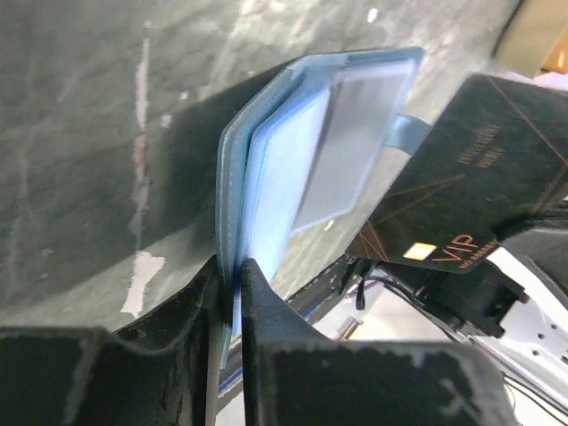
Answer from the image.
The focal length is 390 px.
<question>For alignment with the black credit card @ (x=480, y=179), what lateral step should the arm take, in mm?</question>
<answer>78 mm right</answer>
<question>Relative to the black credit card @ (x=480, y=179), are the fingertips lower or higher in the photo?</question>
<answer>lower</answer>
